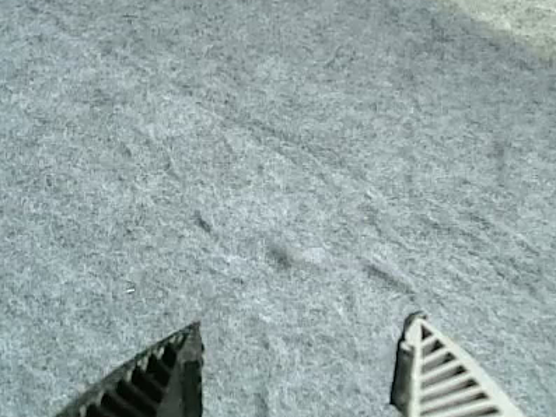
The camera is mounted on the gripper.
the surface at (552, 84) distance from viewpoint	0.260 metres.
depth separation the surface at (513, 301) to the surface at (212, 42)	0.047 metres.
distance between the surface at (212, 42) and the surface at (144, 284)	0.108 metres.
depth order the surface at (374, 213) vs the surface at (441, 42) - farther	The surface at (441, 42).
